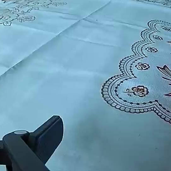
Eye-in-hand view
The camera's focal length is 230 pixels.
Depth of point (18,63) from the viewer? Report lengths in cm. Point (18,63) sits 28.7 cm from the camera.
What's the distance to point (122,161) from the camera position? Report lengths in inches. The distance from the camera to point (122,161) is 6.7 in.
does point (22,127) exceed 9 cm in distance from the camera yes
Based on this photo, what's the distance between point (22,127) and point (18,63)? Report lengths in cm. The direct distance between point (22,127) and point (18,63) works out to 11.4 cm.
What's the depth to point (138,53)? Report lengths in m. Along the camera's viewing axis, point (138,53) is 0.313 m out.
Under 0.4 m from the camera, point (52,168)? yes
